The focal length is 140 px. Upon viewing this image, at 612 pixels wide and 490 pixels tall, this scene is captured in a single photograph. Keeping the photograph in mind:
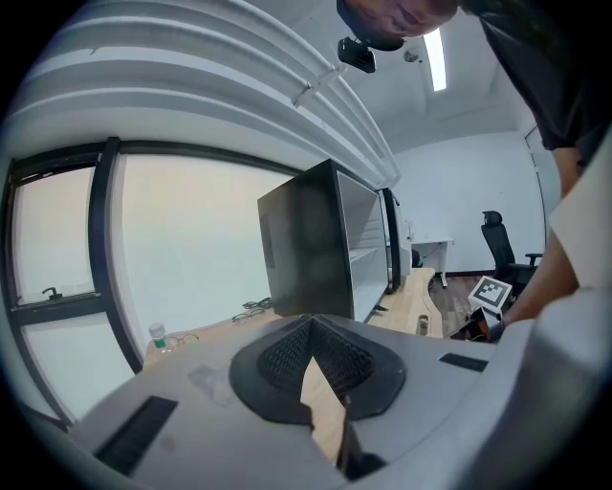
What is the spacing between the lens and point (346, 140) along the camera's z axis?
4.231 feet

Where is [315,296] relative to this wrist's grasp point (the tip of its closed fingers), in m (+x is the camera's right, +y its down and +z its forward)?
(0.010, 0.089, 0.273)

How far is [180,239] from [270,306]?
0.655 metres

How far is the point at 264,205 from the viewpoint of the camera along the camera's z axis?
1.633 feet

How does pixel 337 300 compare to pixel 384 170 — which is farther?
pixel 384 170

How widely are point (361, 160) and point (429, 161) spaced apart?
1492 millimetres

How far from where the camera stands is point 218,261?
0.841m

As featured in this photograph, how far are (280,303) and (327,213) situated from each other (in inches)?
14.55

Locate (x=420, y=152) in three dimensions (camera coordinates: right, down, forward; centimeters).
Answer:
(205.4, -168.4, 199.8)

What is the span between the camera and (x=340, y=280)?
0.325m

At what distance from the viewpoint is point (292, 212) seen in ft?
1.325

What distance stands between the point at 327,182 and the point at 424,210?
8.870 ft

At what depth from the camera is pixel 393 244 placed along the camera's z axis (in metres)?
0.590

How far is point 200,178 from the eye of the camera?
783 millimetres

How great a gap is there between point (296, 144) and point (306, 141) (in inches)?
6.63

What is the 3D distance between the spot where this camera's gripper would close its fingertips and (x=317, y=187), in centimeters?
29.6

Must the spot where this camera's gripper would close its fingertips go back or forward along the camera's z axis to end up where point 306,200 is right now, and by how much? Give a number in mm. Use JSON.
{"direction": "forward", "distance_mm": 254}

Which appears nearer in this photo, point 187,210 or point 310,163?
point 187,210

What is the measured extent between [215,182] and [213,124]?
0.378m

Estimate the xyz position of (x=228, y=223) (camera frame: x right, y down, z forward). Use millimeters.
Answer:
(-549, -142, 910)

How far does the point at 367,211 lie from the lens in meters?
0.632

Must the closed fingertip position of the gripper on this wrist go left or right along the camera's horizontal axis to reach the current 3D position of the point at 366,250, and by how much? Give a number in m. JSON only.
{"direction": "right", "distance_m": 0.235}

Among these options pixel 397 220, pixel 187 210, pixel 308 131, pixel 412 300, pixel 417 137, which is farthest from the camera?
pixel 417 137

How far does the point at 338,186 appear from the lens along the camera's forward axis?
0.316m

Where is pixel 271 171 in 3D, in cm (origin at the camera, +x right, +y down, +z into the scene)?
(-33.9, -65.8, 121.3)

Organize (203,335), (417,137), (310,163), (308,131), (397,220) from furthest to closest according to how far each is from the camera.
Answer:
1. (417,137)
2. (310,163)
3. (308,131)
4. (397,220)
5. (203,335)

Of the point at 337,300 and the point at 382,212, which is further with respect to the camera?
the point at 382,212
